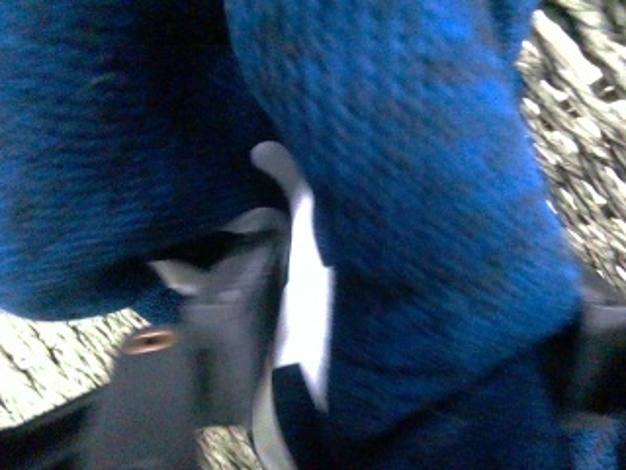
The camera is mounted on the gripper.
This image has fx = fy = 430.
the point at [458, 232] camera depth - 0.064 m
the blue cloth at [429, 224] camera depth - 0.064 m
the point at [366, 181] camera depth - 0.064 m
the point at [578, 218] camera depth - 0.111 m
